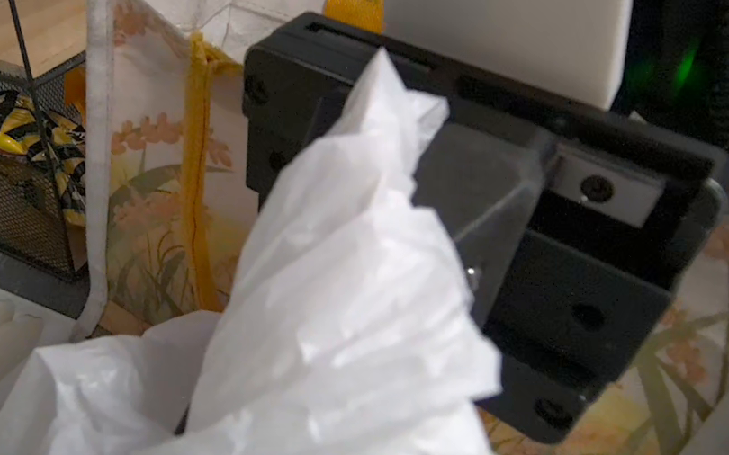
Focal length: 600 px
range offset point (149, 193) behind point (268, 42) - 16.1 centimeters.
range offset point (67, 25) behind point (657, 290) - 26.3 centimeters.
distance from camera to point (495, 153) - 12.2 centimeters.
